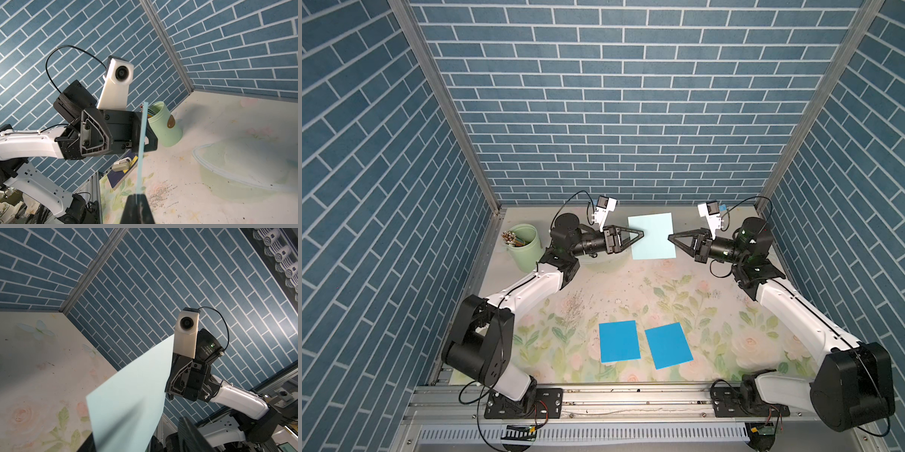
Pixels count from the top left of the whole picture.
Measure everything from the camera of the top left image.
Operator: Can you tell how far the pale green cup at (165, 127) is from the camera (cm)?
Robot: The pale green cup at (165, 127) sits about 57.4 centimeters away.
Operator: Guess how far the point at (171, 108) is from the lens. [cm]
Robot: About 91.1 centimeters from the camera.
Operator: Tell me how far it is between the pale green cup at (165, 127) and the point at (191, 39). [cm]
Robot: Just about 38.7 centimeters.
Operator: Along the viewing direction, how far away is the point at (223, 191) (cm)?
Robot: 38.3 centimeters from the camera.
Operator: Okay, how far behind the point at (235, 166) does the point at (16, 35) sit (cm)?
Robot: About 11.1 centimeters further away.
Operator: The point at (278, 128) — depth (cm)?
Robot: Looks like 43.4 centimeters.
Operator: Give me the depth of the point at (191, 39). [cm]
Robot: About 66.5 centimeters.
Operator: What distance separates the point at (277, 111) from the camera (cm)?
Robot: The depth is 47.3 centimeters.
